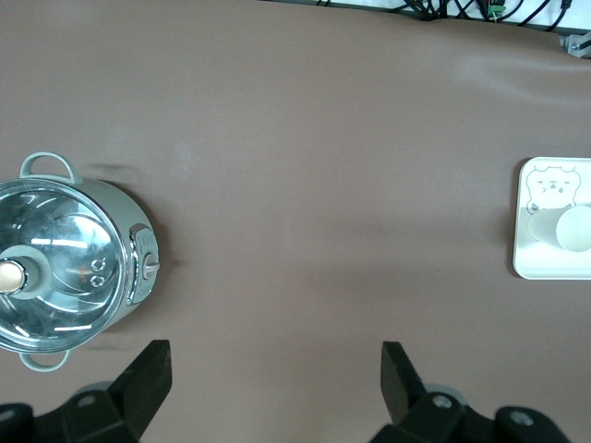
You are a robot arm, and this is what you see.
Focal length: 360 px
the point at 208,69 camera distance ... 599 mm
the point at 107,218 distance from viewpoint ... 480 mm
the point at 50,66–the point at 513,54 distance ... 789 mm
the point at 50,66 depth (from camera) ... 586 mm
